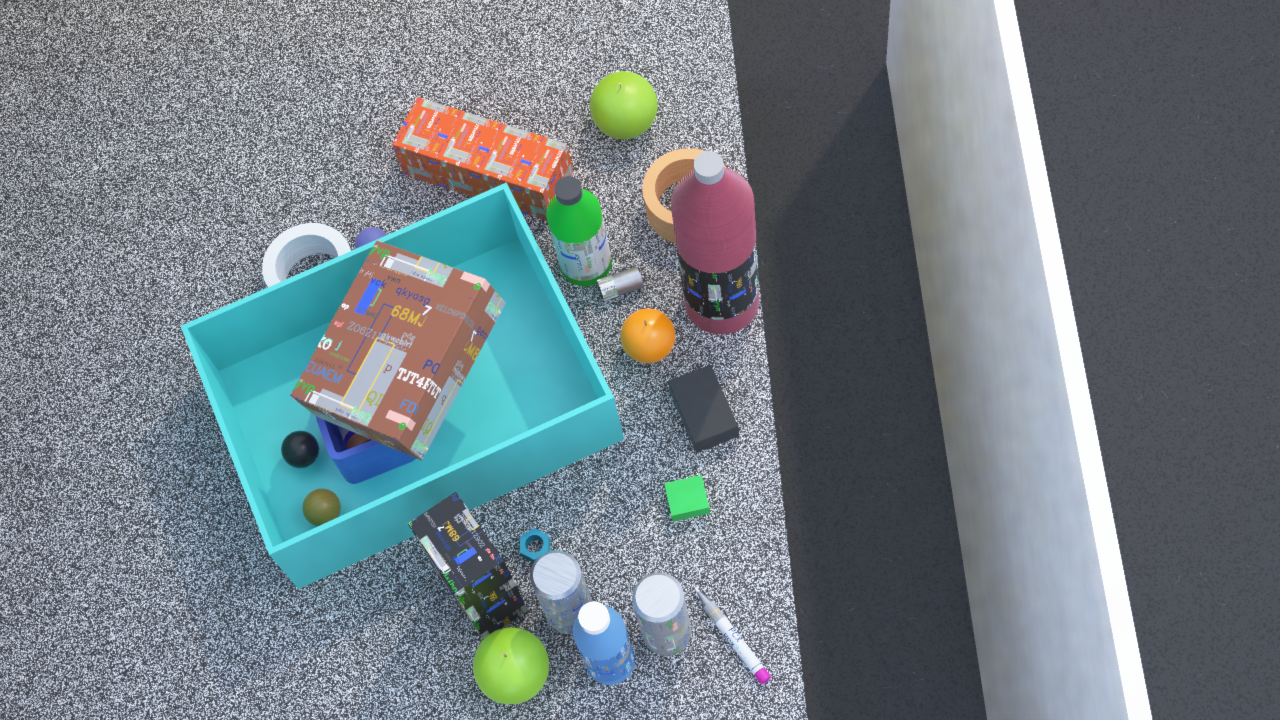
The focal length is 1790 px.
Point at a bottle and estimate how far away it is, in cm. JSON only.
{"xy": [578, 233], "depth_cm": 201.1}
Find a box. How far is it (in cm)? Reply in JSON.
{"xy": [399, 349], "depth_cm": 192.2}
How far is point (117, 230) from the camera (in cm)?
221.3
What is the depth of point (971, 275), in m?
2.29
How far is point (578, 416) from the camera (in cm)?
193.2
